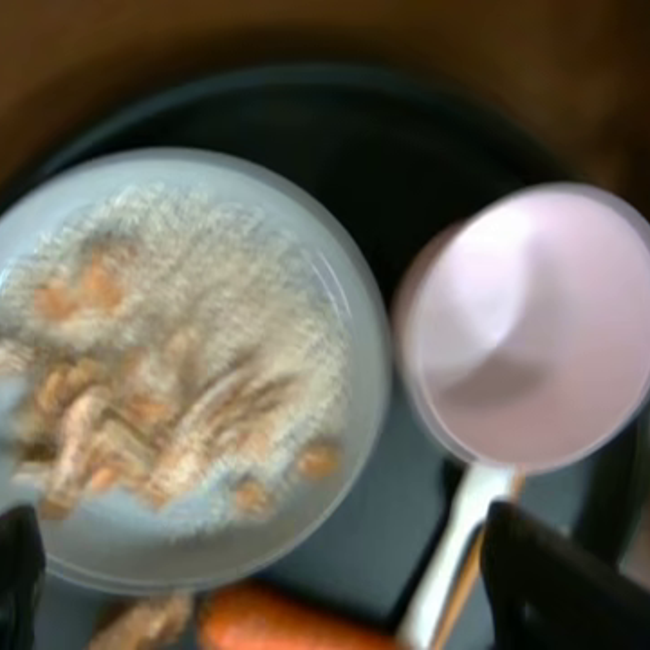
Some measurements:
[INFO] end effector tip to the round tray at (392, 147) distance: 0.213 meters
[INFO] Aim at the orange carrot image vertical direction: Down
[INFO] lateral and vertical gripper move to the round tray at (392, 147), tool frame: Right: 0.057 meters / up: 0.028 meters
